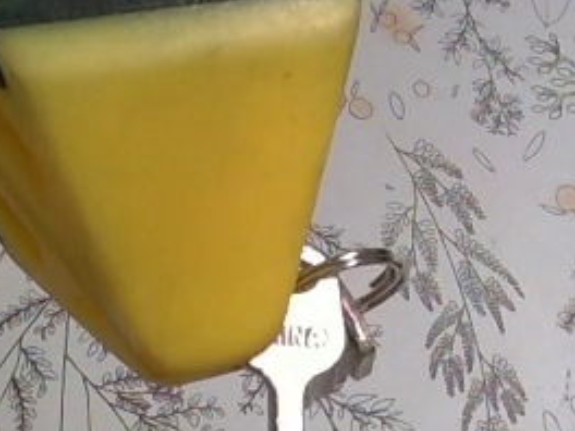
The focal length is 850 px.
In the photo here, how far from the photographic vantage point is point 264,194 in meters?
0.08

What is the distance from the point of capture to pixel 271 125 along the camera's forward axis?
0.08m

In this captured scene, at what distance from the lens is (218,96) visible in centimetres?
7.7

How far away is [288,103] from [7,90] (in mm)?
25

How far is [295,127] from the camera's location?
8.2 centimetres

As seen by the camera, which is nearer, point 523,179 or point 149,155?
point 149,155

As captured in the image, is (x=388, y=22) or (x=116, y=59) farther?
(x=388, y=22)

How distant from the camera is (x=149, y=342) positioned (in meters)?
0.09

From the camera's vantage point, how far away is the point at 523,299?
0.26m

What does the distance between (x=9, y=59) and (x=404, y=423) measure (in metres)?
0.19

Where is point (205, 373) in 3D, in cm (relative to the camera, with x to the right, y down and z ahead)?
(-0.9, 1.7, 9.0)

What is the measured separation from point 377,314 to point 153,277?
17.8cm

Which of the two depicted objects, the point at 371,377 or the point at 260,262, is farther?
the point at 371,377

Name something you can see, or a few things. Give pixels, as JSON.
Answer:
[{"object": "dangling key ring", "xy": [353, 273]}]

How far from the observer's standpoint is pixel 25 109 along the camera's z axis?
7.3cm

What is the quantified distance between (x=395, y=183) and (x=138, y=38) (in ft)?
0.69

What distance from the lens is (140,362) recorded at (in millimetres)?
88

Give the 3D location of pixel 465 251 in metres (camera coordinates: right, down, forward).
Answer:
(0.054, 0.012, 0.266)
